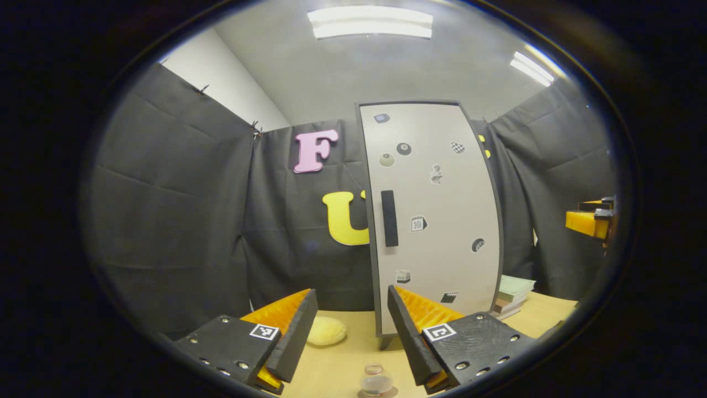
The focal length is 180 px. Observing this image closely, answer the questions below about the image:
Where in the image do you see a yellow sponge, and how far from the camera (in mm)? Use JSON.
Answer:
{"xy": [326, 330], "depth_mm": 453}

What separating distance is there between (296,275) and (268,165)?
785mm

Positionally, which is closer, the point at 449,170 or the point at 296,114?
the point at 449,170

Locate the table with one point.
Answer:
(337,371)

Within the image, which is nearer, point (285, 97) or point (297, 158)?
point (297, 158)

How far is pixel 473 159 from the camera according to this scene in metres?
0.42

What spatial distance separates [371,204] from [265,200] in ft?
2.45

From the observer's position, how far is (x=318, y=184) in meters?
0.96

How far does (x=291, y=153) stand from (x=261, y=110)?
1.37 m

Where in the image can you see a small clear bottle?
(375, 381)

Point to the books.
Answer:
(510,296)

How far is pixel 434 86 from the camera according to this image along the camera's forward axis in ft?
5.39

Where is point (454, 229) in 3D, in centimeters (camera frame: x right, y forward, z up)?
(26.1, 39.3, -8.1)

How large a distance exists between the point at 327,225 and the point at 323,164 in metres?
0.41

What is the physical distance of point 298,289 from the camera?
812mm

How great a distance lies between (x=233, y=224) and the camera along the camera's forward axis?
818 millimetres

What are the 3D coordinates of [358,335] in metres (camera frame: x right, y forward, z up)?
(0.025, 0.533, -0.634)

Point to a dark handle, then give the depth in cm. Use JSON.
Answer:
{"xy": [389, 218], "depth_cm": 41.6}

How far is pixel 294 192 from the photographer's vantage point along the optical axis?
95.7 cm

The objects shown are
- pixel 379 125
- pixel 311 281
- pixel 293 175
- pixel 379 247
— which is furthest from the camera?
pixel 293 175

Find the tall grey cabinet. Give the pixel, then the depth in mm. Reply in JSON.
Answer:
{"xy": [436, 215], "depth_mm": 410}

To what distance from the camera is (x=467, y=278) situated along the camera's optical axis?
0.36 metres

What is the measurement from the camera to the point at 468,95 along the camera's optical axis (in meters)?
1.63
